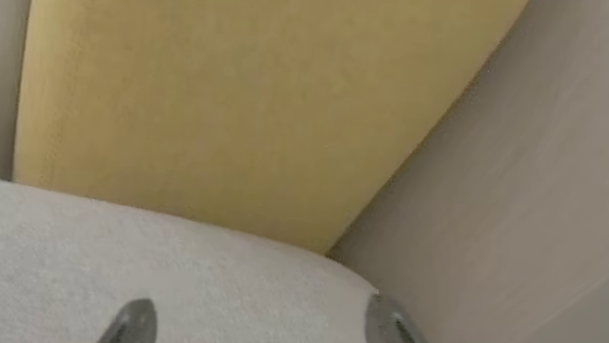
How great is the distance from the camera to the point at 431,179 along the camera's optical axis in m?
0.48

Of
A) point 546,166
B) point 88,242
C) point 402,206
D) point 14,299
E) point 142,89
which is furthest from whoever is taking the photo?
point 402,206

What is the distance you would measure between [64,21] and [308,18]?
158 millimetres

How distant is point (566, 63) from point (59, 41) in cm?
35.1

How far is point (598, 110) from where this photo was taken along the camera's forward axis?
377mm

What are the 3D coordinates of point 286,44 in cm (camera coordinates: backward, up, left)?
(-35.5, 7.9, 1.2)

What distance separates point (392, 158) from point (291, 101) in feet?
0.38

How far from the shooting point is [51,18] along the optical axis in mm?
361

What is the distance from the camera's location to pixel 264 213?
449 mm

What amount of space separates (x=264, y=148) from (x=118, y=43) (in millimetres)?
126

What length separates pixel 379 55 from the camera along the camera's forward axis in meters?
0.38

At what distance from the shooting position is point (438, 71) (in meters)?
0.41

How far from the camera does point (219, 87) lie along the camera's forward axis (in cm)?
36.1

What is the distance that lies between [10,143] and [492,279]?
1.365 ft

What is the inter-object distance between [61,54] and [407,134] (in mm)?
264

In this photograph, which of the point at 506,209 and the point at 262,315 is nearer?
the point at 262,315

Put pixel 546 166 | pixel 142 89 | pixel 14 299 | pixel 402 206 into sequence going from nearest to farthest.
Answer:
pixel 14 299, pixel 142 89, pixel 546 166, pixel 402 206

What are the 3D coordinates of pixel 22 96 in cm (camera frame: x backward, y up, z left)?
(-41.8, 6.1, 22.7)

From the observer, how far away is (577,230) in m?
0.37

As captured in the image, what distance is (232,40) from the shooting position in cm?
34.4

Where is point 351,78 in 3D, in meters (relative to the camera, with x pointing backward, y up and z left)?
(-0.386, 0.063, -0.032)

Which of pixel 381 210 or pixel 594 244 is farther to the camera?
pixel 381 210
